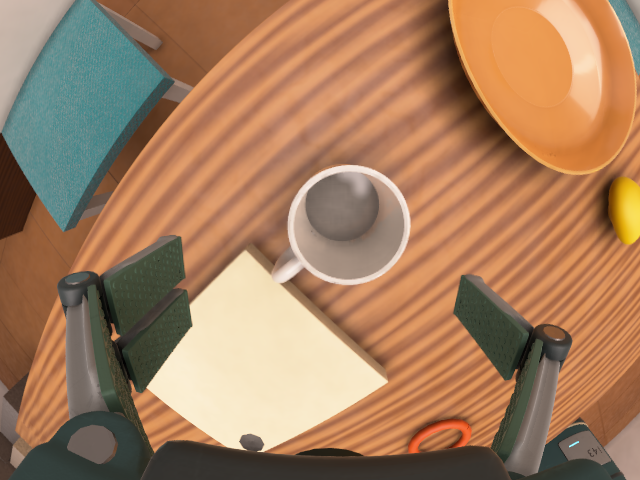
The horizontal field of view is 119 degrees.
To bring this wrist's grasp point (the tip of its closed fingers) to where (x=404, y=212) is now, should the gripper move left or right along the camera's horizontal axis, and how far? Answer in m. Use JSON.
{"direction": "right", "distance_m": 0.055}

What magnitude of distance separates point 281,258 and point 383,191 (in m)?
0.104

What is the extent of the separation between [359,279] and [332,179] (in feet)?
0.360

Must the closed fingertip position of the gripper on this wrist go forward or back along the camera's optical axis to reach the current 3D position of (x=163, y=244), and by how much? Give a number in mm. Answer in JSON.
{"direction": "back", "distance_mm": 25}

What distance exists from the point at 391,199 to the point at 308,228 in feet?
0.273

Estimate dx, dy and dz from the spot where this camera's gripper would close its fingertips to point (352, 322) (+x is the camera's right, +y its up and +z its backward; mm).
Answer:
(34, -61, -155)

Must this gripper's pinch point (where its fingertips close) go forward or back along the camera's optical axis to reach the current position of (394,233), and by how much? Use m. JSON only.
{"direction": "forward", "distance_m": 0.050}

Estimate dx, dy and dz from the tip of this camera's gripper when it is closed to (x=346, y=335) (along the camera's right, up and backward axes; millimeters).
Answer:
(28, -76, -155)

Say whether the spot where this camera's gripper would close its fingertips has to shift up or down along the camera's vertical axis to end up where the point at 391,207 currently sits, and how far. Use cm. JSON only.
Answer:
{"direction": "up", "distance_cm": 5.5}

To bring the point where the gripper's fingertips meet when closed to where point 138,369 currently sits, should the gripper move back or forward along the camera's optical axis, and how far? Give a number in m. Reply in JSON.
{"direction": "back", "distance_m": 0.057}

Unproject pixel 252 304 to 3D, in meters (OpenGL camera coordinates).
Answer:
(-0.067, -0.064, -0.296)

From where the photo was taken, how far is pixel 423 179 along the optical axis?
0.284 meters

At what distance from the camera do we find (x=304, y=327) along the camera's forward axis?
0.302m

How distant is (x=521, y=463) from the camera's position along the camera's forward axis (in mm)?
53

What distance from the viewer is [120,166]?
100.3 cm

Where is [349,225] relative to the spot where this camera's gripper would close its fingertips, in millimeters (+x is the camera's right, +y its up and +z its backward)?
(27, 44, -119)

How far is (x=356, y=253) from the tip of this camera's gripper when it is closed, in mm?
92

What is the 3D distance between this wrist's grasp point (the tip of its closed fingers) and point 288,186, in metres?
0.144

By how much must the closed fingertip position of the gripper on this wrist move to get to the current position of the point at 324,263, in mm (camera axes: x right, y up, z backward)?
(2, 12, -57)

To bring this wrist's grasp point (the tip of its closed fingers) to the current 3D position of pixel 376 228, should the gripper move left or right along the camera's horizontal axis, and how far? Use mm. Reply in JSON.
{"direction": "right", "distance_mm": 50}
